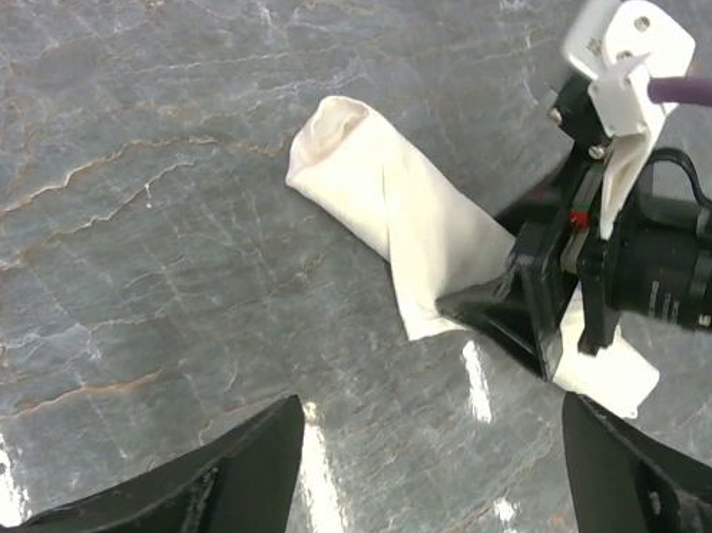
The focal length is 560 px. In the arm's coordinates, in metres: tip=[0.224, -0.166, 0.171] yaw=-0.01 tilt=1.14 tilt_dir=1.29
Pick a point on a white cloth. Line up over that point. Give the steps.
White cloth: pixel (354, 165)
Going straight down, the gripper lands at: (279, 426)
Gap right in the image ≈ 0.026 m
Gap up in the image ≈ 0.138 m
Image right, in the arm's axes = (cos(yaw), sin(yaw)) = (cos(-0.01), sin(-0.01)) = (1.000, -0.010)
Image up, in the arm's axes = (-sin(yaw), cos(yaw)) = (0.010, 1.000)
Move = gap right × image right + gap up × image up = 0.026 × (1.000, -0.010) + 0.138 × (0.010, 1.000) = (0.027, 0.138) m
New position = tip + move = (0.224, -0.166) + (0.027, 0.138) = (0.251, -0.028) m
Distance to move = √(0.027² + 0.138²) = 0.141 m
Lined up before moving (within 0.02 m)? 0.141 ≥ 0.02, so no
